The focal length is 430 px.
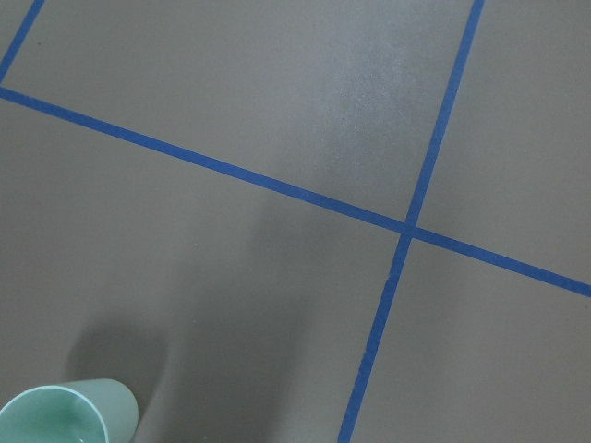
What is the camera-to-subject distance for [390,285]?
1.188ft

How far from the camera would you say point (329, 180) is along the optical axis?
378 millimetres

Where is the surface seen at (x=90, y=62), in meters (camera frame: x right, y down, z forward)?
(-0.192, -0.148, 0.398)

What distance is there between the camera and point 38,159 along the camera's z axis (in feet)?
1.249

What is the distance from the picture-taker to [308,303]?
0.359 meters

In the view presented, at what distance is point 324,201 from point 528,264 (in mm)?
183

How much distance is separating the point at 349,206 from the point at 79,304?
0.244 m

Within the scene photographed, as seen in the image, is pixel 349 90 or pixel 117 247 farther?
pixel 349 90

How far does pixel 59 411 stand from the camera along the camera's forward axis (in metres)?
0.326

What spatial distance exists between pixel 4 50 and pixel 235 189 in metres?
0.260

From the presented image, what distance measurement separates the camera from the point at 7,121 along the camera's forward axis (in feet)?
1.269

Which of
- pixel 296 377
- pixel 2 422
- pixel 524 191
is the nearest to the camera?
pixel 2 422

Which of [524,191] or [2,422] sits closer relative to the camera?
[2,422]

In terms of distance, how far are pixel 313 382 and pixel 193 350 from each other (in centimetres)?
10.2

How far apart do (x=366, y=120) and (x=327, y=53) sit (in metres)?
0.075

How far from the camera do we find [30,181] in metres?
0.377

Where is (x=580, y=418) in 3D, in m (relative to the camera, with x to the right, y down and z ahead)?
(0.231, 0.161, 0.343)

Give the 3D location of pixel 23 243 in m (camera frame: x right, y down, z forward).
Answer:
(-0.235, 0.020, 0.367)

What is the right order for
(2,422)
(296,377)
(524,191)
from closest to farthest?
(2,422)
(296,377)
(524,191)

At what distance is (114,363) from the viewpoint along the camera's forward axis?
1.146ft

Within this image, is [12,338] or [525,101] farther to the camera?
[525,101]

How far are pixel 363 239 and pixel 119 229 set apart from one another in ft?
0.694

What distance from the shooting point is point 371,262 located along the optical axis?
0.365 metres
